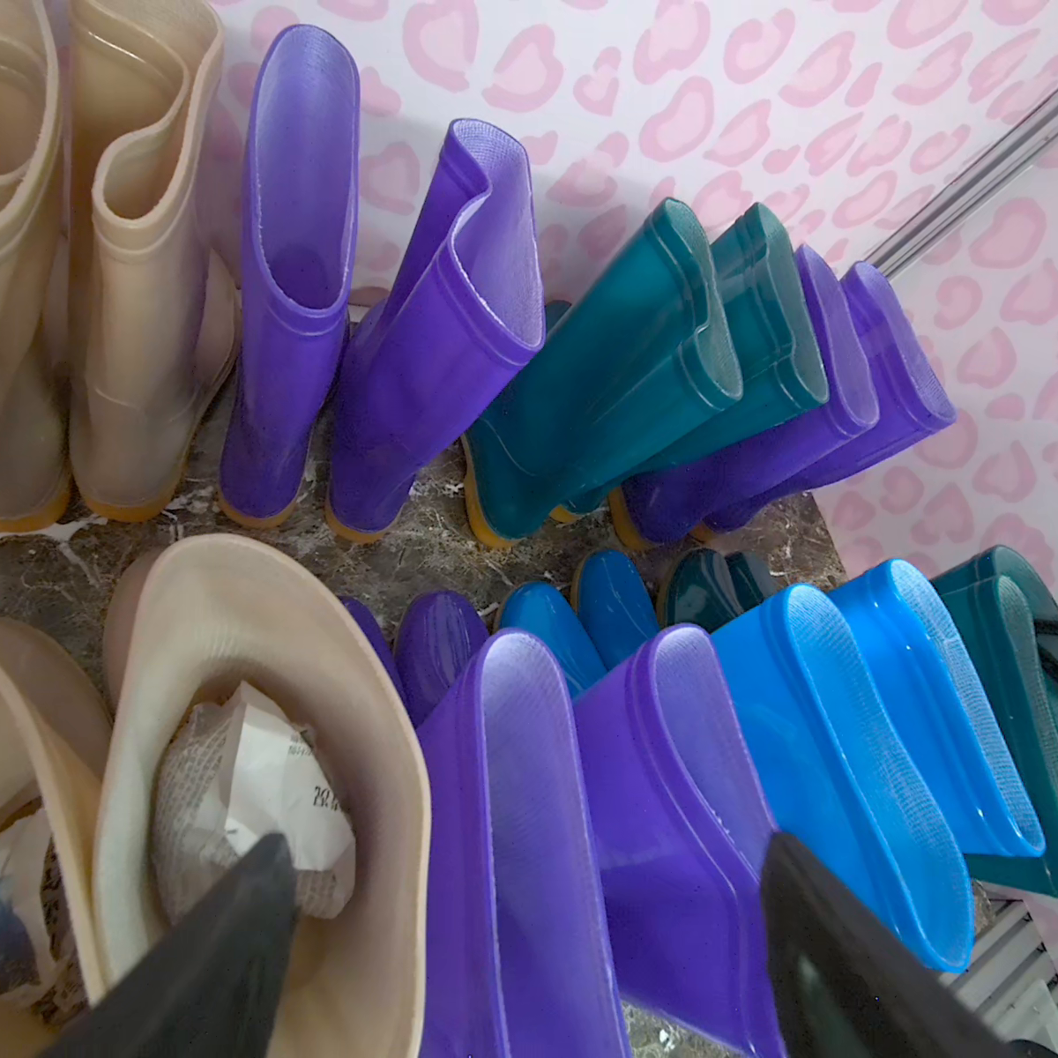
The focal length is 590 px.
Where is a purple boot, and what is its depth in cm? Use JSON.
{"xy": [441, 346], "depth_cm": 30.3}
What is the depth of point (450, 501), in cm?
55.6
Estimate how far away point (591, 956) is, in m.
0.195
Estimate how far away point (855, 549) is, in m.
0.865
